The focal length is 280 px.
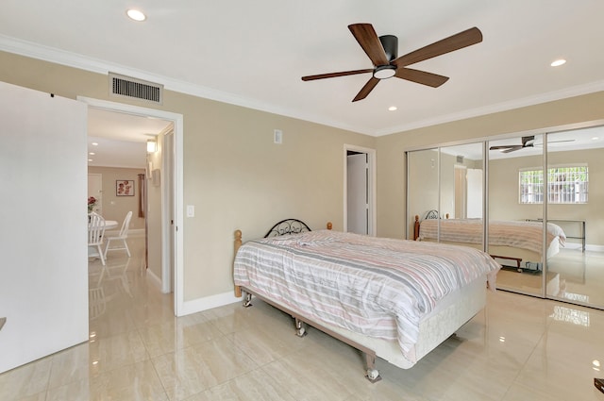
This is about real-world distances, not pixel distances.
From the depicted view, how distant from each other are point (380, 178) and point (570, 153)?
2.68m

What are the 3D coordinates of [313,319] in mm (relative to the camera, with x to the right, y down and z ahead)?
(104, 1044, 2418)

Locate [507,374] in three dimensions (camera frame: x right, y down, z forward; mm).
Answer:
(1549, 1311, 2078)

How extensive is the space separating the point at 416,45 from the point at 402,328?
2293 millimetres

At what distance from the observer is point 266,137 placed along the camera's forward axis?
3908 millimetres

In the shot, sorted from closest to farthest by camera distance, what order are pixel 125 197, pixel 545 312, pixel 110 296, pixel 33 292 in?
pixel 33 292 → pixel 545 312 → pixel 110 296 → pixel 125 197

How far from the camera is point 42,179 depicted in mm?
2287

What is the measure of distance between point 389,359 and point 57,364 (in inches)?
103

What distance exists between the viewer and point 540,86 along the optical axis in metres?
3.27

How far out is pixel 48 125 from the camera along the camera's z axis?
232cm

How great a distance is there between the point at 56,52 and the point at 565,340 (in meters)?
5.32

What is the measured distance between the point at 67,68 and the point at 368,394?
371cm

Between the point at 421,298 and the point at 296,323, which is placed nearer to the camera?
the point at 421,298

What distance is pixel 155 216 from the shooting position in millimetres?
4465

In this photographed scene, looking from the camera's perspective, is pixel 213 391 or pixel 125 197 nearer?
pixel 213 391

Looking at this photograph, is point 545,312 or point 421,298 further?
point 545,312

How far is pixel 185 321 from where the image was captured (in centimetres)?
304

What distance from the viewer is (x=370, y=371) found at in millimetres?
2031

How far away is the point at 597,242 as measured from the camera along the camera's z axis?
3.38m

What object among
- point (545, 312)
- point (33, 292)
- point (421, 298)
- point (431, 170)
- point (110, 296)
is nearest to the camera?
point (421, 298)

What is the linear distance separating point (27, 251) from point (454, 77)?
14.2ft

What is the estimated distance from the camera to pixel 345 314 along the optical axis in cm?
212

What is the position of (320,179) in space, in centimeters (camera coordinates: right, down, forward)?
(31, -35, 461)
